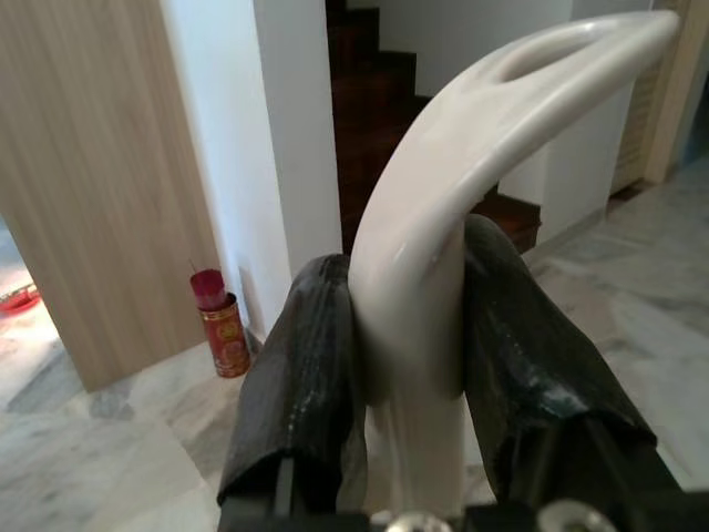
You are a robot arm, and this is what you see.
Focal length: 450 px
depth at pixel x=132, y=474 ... 98.1 cm
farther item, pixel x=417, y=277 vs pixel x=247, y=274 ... pixel x=247, y=274
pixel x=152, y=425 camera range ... 110.5 cm
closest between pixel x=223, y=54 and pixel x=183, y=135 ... pixel x=223, y=54
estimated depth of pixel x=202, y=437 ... 106.2 cm
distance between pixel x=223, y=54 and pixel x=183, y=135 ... 31.8 cm
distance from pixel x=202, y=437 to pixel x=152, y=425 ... 14.6 cm
